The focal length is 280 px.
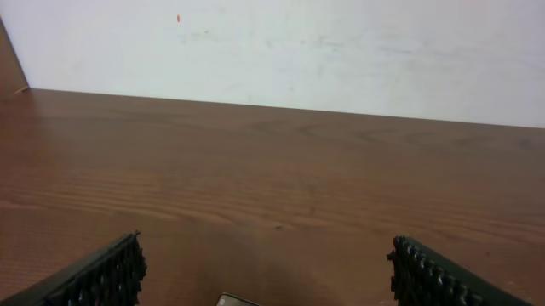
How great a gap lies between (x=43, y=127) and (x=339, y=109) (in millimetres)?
566

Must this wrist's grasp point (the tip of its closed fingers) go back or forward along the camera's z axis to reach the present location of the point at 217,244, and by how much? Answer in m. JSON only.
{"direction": "forward", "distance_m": 0.198}

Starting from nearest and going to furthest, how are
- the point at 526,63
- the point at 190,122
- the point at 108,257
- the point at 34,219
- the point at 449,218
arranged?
1. the point at 108,257
2. the point at 34,219
3. the point at 449,218
4. the point at 190,122
5. the point at 526,63

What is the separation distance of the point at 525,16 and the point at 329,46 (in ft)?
1.22

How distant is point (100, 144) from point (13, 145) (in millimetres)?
125

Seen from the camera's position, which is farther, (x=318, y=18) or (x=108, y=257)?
(x=318, y=18)

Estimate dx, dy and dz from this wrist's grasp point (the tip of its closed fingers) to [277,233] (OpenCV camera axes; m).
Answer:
(0.004, 0.056, 0.218)

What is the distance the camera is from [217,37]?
1.816 feet

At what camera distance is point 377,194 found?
0.38m

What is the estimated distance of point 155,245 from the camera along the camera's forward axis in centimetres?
28.6

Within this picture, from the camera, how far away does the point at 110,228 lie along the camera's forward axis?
30.0cm

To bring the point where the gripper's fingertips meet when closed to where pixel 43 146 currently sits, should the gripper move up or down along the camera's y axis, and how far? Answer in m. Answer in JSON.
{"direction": "up", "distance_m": 0.045}

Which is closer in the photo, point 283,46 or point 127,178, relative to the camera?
point 127,178

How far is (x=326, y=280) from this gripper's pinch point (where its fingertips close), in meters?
0.20

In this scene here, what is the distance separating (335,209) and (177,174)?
0.22 meters

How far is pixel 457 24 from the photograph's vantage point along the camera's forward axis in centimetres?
52.8

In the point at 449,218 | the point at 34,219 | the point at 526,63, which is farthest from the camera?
the point at 526,63

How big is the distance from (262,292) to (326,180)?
0.638ft

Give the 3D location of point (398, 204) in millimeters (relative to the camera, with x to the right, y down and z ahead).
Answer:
(166, 68, 370)

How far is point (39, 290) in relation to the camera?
6.2 cm

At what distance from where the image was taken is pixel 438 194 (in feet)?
1.29

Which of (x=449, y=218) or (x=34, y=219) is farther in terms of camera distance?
(x=449, y=218)

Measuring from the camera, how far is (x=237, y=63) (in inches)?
22.74

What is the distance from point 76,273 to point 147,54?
600 millimetres

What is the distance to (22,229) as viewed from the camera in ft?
0.95

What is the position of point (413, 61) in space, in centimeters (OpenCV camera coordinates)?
(28.6, -18.9, 56.5)

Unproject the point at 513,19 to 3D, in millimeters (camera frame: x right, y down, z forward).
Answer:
(456, -257, 524)
